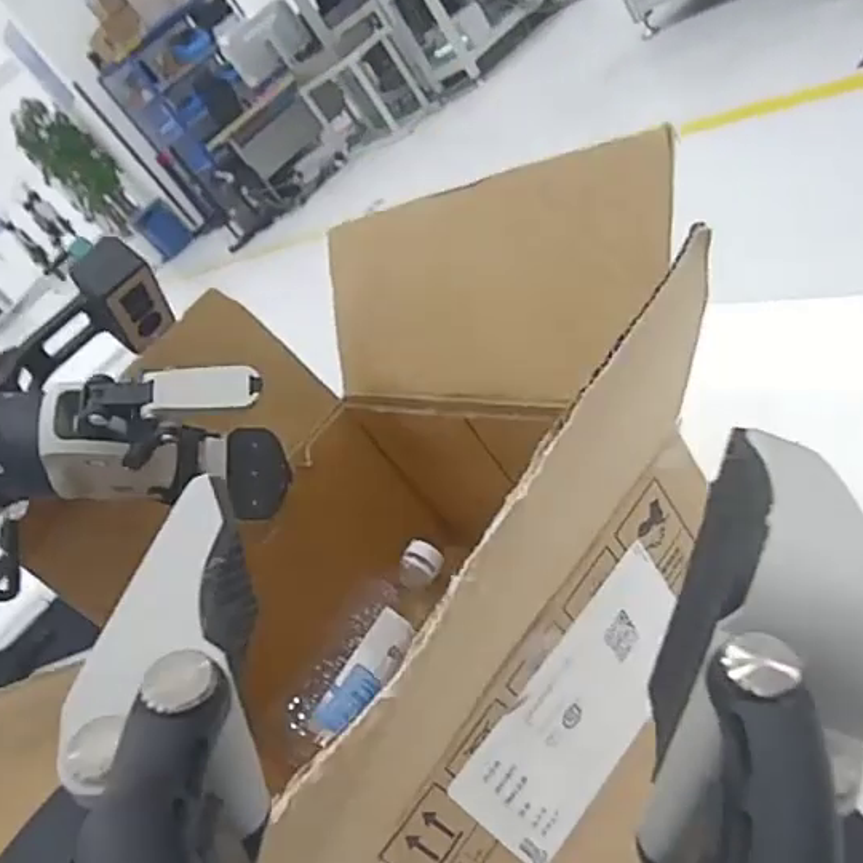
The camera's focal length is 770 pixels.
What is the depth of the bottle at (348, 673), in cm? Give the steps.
Physical span ~ 16.8 cm
Opposite edges: (295, 758), (431, 545)
Span in the image = sqrt((431 - 295)**2 + (758 - 545)**2) = 253 px
Distance from the camera = focal length * physical span / span in the image = 770 * 16.8 / 253 = 51.1 cm
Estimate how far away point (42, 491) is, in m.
0.380
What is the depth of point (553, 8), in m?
5.036
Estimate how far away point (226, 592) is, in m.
0.114
